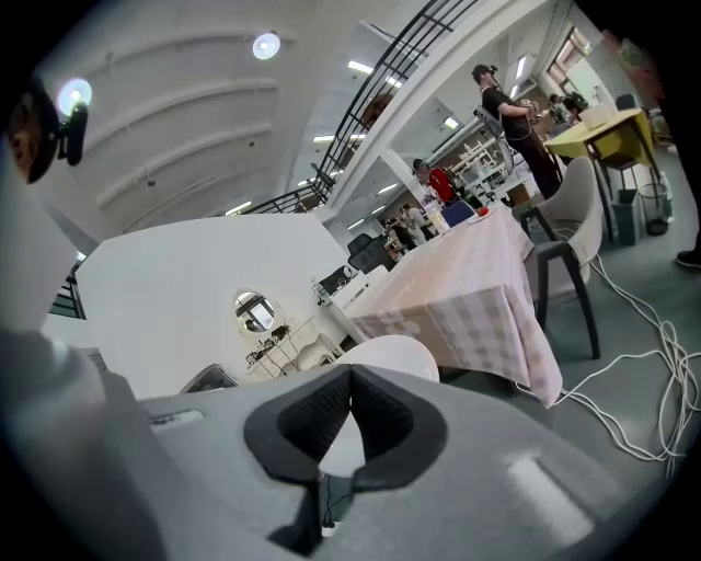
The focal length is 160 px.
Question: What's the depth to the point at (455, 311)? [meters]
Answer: That's 0.370 m.

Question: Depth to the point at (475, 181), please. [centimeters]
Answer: It's 227.7 cm away.

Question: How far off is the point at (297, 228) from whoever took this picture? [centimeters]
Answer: It's 252.7 cm away.

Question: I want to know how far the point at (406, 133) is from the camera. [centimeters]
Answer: I'd say 261.6 cm.

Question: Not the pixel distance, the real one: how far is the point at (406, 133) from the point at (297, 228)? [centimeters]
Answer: Close to 295.0 cm.

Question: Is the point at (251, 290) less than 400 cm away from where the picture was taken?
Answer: Yes

